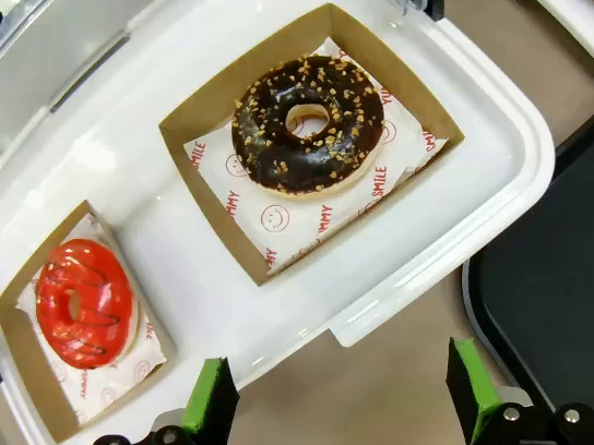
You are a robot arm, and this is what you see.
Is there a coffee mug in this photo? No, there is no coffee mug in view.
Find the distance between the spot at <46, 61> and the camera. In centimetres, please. Approx. 26.1 cm
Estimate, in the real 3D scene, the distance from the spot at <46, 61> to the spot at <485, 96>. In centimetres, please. Approx. 33.0 cm
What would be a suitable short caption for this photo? Two glazed donuts in cardboard trays
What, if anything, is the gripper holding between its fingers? The gripper is not holding anything; its fingers are open.
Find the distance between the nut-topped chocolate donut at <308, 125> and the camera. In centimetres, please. Approx. 24.1 cm
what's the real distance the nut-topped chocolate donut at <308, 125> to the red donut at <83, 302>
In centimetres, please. Approx. 18.7 cm
